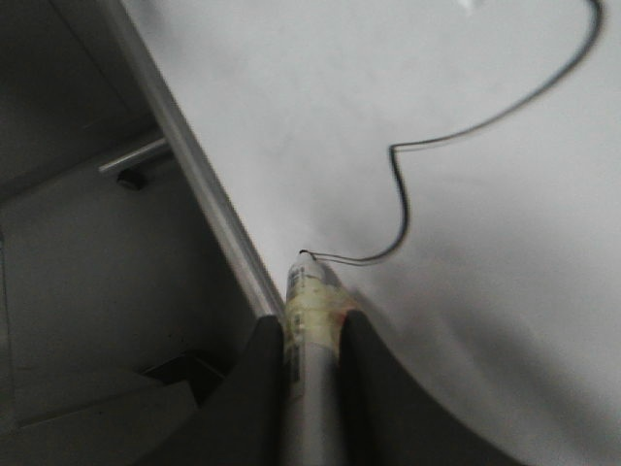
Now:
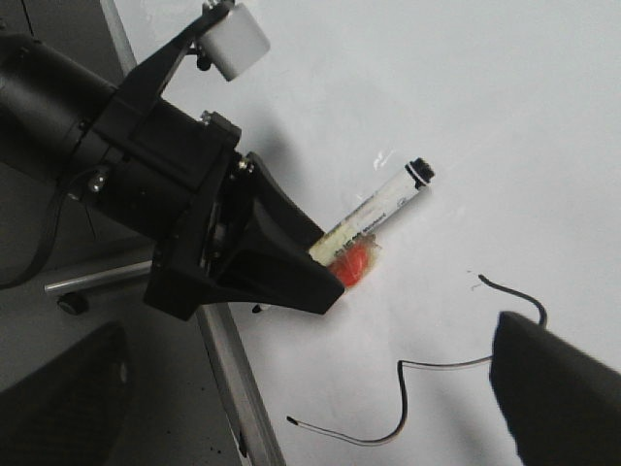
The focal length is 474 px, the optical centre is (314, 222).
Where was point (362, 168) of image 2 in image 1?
out of view
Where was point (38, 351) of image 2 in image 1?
[114, 229]
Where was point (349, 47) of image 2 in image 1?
out of view
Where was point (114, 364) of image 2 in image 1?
on the gripper
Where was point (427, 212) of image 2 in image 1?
out of view
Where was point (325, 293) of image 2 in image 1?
moved
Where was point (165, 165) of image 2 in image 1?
moved
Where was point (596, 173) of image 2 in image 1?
out of view
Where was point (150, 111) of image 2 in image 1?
moved
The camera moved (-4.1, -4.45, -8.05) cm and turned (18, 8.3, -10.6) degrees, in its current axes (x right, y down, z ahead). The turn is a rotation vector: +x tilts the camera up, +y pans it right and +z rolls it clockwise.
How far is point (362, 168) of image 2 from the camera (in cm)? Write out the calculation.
In image 1: out of view, so can't triangulate
Estimated depth ≈ 30.4 cm
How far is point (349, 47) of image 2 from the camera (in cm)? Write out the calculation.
In image 1: out of view, so can't triangulate
Estimated depth ≈ 34.1 cm
